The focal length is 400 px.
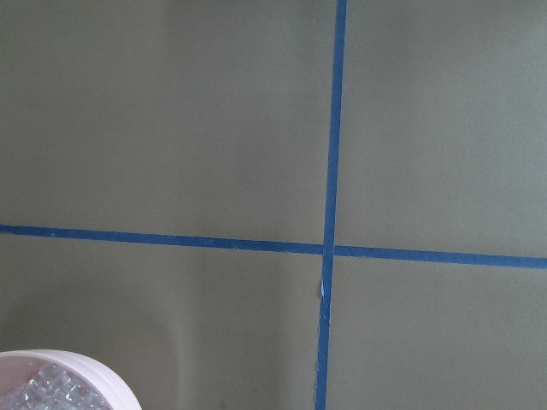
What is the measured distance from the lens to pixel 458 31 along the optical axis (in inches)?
15.69

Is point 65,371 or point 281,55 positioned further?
point 281,55

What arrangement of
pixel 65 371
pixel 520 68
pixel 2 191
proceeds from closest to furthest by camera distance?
pixel 65 371 < pixel 520 68 < pixel 2 191

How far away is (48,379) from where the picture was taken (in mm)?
359

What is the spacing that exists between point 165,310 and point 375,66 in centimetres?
32.7

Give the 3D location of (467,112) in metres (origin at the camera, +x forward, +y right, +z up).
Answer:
(0.390, 0.191, 0.090)

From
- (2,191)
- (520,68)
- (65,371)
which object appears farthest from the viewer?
(2,191)

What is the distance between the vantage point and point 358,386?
374 mm

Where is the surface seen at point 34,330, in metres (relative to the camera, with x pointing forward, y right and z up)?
(0.410, -0.249, -0.132)

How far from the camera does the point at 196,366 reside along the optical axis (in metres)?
0.390

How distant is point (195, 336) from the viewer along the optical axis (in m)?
0.393

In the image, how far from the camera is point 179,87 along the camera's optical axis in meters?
0.421

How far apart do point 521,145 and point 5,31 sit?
57.0cm

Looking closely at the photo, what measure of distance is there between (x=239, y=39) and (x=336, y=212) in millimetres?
210

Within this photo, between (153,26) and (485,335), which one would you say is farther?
(153,26)

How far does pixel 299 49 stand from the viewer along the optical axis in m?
0.413

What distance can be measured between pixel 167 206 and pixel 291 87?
0.586 feet

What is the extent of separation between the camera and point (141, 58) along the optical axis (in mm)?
429

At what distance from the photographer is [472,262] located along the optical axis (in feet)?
1.232

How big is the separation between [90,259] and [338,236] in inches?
10.16

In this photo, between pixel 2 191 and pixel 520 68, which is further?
pixel 2 191

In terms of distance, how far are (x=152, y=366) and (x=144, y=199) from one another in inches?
6.66

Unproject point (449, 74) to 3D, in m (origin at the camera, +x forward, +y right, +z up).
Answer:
(0.395, 0.175, 0.129)
